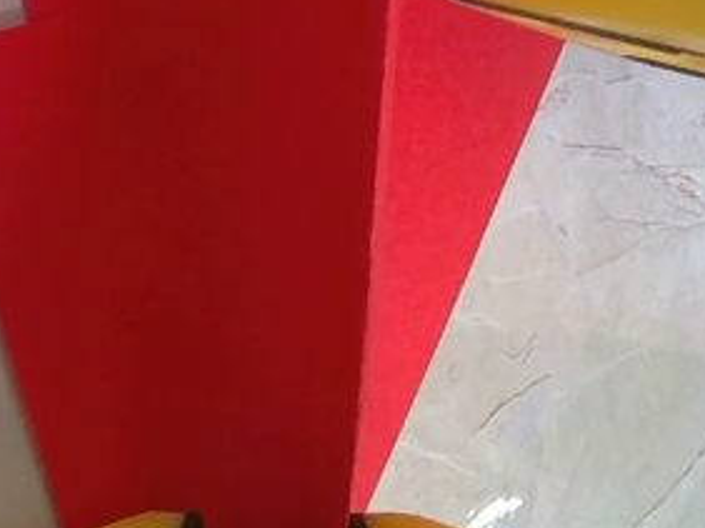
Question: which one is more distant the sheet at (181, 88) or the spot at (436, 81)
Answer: the spot at (436, 81)

